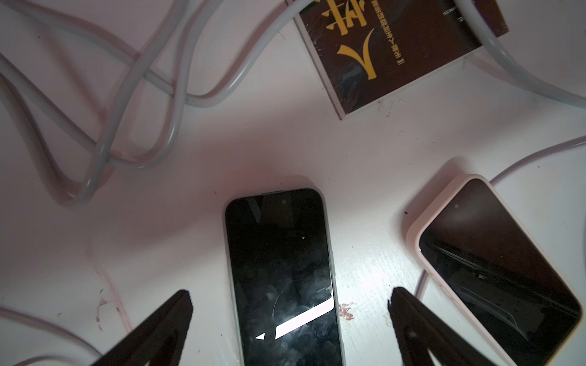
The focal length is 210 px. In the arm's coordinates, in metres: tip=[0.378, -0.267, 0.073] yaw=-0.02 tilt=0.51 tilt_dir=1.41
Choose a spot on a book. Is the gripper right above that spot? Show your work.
Book: at (375, 43)
Going straight down, the gripper lands at: (285, 260)
Offset right in the image ~ 0.066 m
Offset up in the image ~ 0.145 m
Image right, in the arm's axes = (cos(yaw), sin(yaw)) = (cos(-0.02), sin(-0.02)) = (1.000, -0.020)
Image up, in the arm's axes = (-sin(yaw), cos(yaw)) = (0.020, 1.000)
Move = offset right * image right + offset up * image up = 0.066 * (1.000, -0.020) + 0.145 * (0.020, 1.000) = (0.069, 0.144) m
New position = tip + move = (0.378, -0.267) + (0.069, 0.144) = (0.447, -0.123) m
Distance to move = sqrt(0.069**2 + 0.144**2) = 0.160 m
Lined up (within 0.02 m)? 0.160 >= 0.02, so no
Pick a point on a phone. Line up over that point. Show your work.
Phone: at (277, 240)
Going straight down, the gripper lands at: (285, 260)
Offset right in the image ~ -0.005 m
Offset up in the image ~ 0.013 m
Image right, in the arm's axes = (cos(yaw), sin(yaw)) = (cos(-0.02), sin(-0.02)) = (1.000, -0.020)
Image up, in the arm's axes = (-sin(yaw), cos(yaw)) = (0.020, 1.000)
Move = offset right * image right + offset up * image up = -0.005 * (1.000, -0.020) + 0.013 * (0.020, 1.000) = (-0.005, 0.013) m
New position = tip + move = (0.378, -0.267) + (-0.005, 0.013) = (0.373, -0.254) m
Distance to move = sqrt((-0.005)**2 + 0.013**2) = 0.014 m
Lined up before moving (within 0.02 m)? 0.014 < 0.02, so yes
